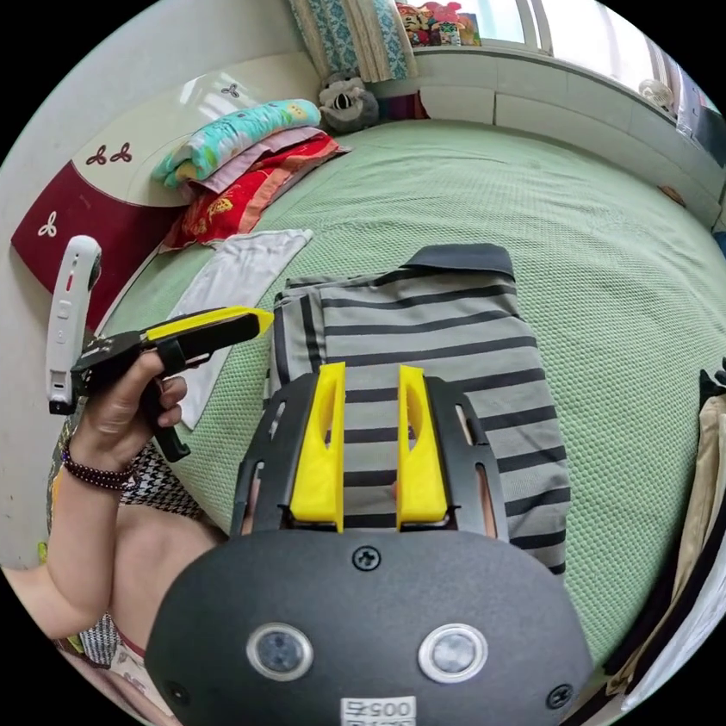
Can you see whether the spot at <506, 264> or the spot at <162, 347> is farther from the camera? the spot at <506, 264>
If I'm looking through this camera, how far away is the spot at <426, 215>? 352mm
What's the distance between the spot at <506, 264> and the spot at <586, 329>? 124mm
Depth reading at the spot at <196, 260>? 523mm
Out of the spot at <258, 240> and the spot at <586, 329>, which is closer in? the spot at <586, 329>
